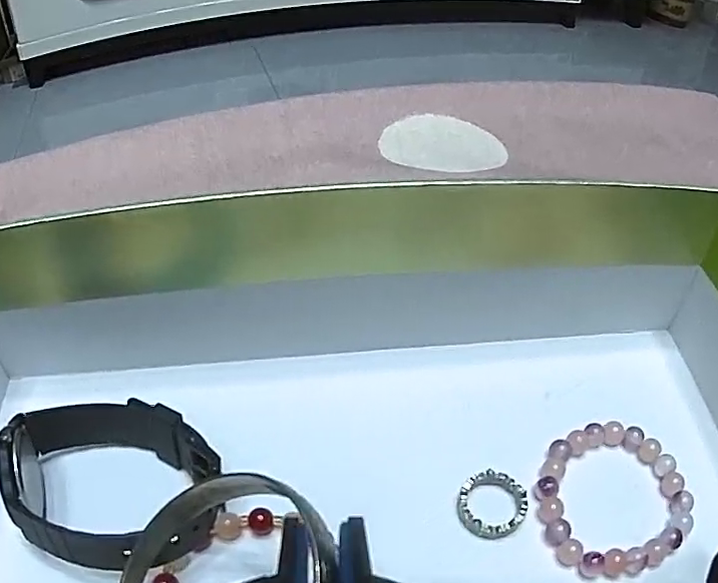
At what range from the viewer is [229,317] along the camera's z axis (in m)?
0.205

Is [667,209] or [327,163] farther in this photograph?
[327,163]

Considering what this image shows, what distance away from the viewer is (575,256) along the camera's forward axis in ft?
0.675

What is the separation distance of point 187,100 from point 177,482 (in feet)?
4.375

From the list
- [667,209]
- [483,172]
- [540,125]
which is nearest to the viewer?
[667,209]

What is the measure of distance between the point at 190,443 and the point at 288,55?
5.073 feet

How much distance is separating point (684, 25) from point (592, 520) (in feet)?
8.449

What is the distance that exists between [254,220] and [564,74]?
160.5 cm

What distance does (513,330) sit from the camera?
22.8cm

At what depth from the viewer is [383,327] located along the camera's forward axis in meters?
0.218

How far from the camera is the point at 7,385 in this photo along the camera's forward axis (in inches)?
8.20

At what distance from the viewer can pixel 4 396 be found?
0.205 m

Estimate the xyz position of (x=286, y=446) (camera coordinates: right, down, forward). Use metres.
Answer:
(-0.024, 0.051, 0.197)

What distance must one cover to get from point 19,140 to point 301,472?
1397mm

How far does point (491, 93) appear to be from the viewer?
1.287 ft

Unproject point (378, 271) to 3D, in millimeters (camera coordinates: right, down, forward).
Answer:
(6, -6, 200)

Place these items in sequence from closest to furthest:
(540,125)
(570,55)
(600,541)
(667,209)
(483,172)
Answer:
(600,541) → (667,209) → (483,172) → (540,125) → (570,55)

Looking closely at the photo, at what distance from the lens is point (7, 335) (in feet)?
0.637

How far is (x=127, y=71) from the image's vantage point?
151.7 centimetres

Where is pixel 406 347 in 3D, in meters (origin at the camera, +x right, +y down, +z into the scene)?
(0.018, 0.020, 0.228)

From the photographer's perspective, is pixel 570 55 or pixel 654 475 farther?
pixel 570 55
